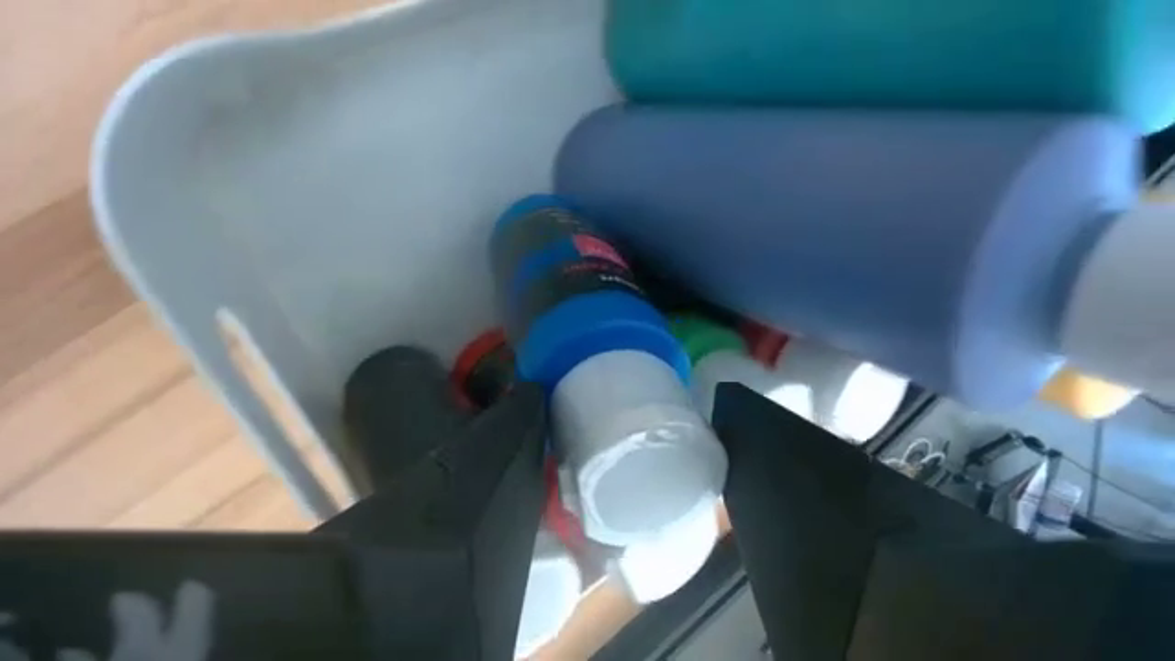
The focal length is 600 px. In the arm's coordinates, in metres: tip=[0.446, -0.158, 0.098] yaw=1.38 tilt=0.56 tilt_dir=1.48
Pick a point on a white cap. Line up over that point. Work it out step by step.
White cap: pixel (630, 426)
Going straight down, the gripper lands at: (639, 434)
Error right in the image: about -0.012 m
Error up in the image: about 0.011 m
Image right, in the arm's axes = (cos(yaw), sin(yaw)) = (cos(1.38), sin(1.38)) = (0.190, 0.982)
Image up, in the arm's axes = (-sin(yaw), cos(yaw)) = (-0.982, 0.190)
Move = error right * image right + error up * image up = -0.012 * (0.190, 0.982) + 0.011 * (-0.982, 0.190) = (-0.013, -0.010) m
Goal = tip + move = (0.446, -0.158) + (-0.013, -0.010) = (0.433, -0.168) m
Distance to move = sqrt((-0.013)^2 + (-0.010)^2) = 0.016 m
Lined up to begin with (within 0.02 m)? 0.016 < 0.02, so yes
